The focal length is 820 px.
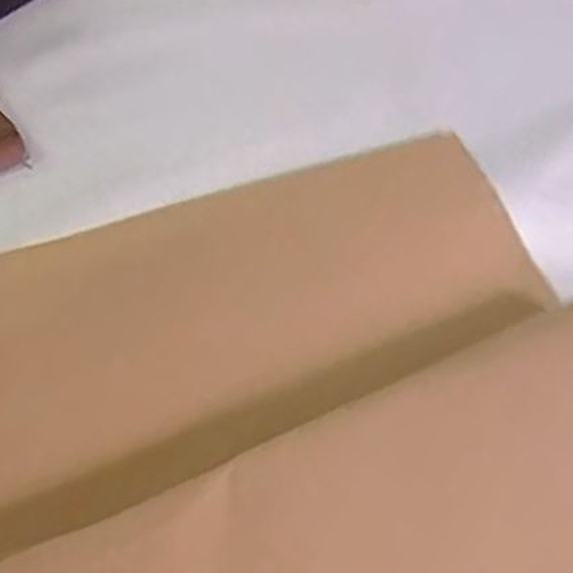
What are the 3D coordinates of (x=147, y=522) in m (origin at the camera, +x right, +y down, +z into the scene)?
(-0.079, 0.133, 0.454)

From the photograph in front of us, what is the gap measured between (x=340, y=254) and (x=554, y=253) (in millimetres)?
296

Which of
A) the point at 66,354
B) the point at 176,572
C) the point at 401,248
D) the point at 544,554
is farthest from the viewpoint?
the point at 401,248

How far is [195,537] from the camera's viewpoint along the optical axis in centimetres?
45.5

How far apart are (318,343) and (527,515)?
175 mm

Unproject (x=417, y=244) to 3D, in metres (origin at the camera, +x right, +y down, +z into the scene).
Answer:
(0.098, -0.032, 0.626)

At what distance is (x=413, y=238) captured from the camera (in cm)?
62.9

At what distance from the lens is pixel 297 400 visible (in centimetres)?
54.6

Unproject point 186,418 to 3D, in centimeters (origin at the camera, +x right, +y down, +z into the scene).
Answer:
(-6.8, 9.0, 54.9)

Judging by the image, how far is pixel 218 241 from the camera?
0.626 metres

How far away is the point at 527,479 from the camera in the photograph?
50.3cm

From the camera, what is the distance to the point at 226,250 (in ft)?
2.047

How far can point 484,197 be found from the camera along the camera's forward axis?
637mm

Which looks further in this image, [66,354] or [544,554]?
[66,354]

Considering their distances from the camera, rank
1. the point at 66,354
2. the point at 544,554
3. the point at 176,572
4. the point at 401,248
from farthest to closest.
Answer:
the point at 401,248, the point at 66,354, the point at 544,554, the point at 176,572

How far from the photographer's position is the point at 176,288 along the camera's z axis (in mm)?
604

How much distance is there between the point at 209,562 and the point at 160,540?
30 millimetres

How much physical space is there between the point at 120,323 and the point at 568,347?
304 mm

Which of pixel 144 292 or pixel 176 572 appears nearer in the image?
pixel 176 572

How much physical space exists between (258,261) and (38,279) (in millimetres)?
164

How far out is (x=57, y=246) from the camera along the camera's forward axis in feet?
1.969

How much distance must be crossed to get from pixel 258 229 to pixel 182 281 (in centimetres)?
7.4
